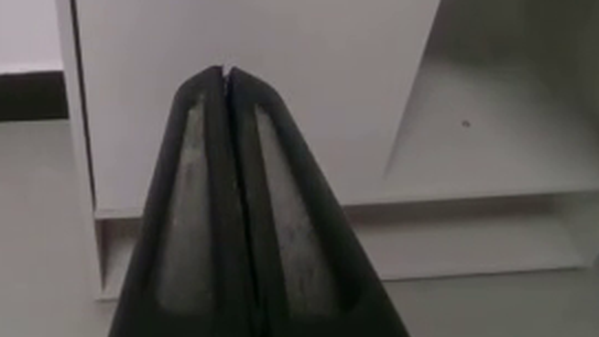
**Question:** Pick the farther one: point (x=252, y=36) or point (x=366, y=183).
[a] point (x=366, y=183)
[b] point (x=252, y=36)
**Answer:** a

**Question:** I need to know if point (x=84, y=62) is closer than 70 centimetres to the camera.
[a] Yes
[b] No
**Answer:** a

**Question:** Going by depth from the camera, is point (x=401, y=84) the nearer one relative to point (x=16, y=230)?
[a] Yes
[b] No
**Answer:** a

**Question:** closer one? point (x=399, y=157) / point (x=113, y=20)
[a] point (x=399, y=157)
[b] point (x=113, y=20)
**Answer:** b

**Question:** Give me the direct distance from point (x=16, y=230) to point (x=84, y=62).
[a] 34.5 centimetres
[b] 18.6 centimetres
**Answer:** a

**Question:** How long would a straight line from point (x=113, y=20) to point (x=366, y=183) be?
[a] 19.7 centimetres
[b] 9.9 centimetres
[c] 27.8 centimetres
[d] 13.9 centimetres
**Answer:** c

